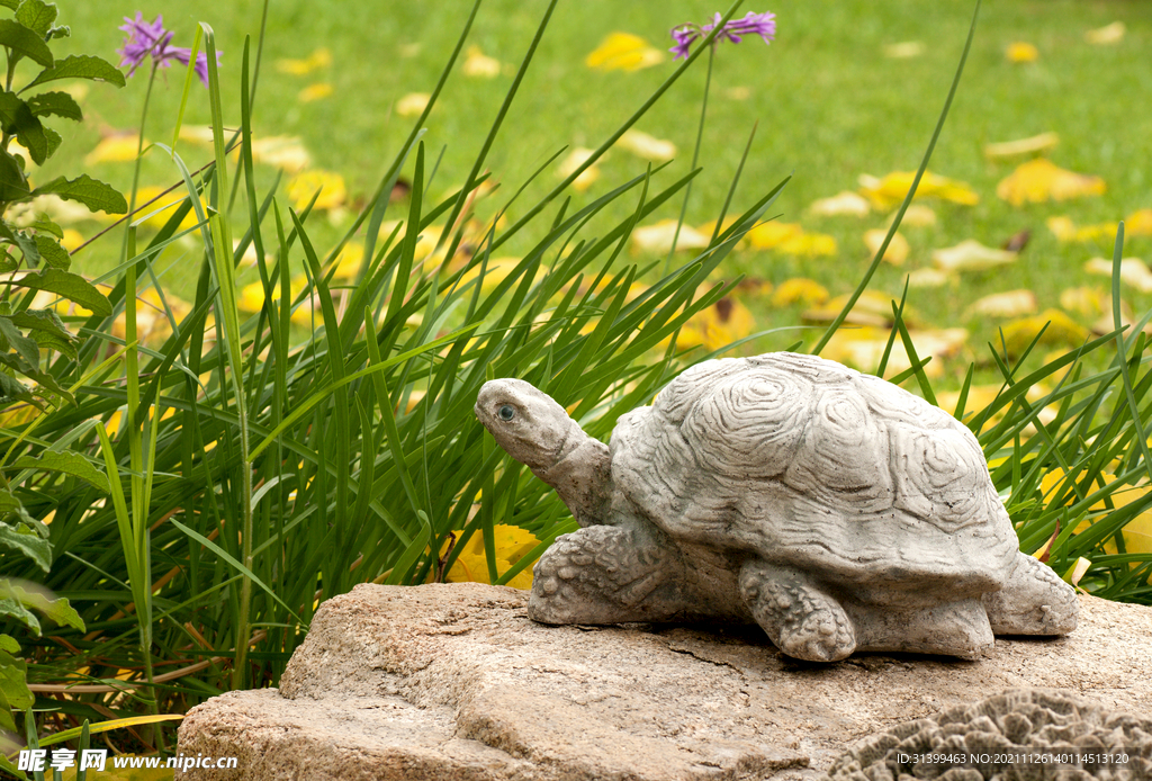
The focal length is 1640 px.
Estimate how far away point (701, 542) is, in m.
0.777
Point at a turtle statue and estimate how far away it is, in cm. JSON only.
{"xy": [779, 514], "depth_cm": 76.6}
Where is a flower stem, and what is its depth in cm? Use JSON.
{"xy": [693, 162], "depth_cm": 96.0}
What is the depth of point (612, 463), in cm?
82.6
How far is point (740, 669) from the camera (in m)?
0.781
